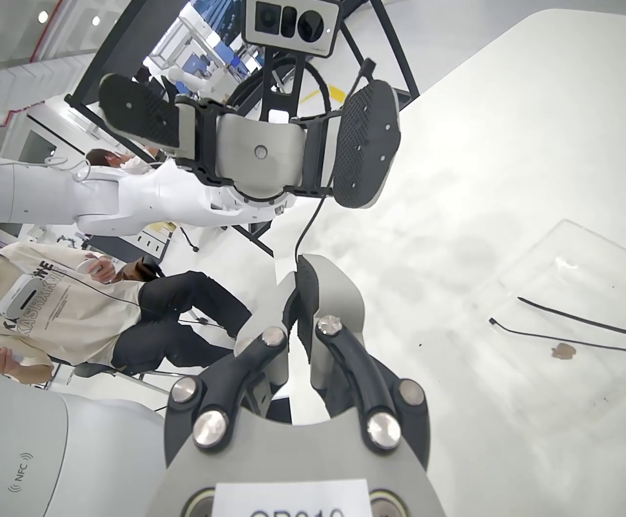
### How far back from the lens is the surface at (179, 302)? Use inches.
36 inches

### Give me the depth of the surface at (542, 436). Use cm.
14 centimetres

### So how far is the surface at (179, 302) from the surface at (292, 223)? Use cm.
70 centimetres

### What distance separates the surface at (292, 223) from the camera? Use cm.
44 centimetres

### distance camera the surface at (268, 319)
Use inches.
4 inches

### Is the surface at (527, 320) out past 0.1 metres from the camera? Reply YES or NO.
YES

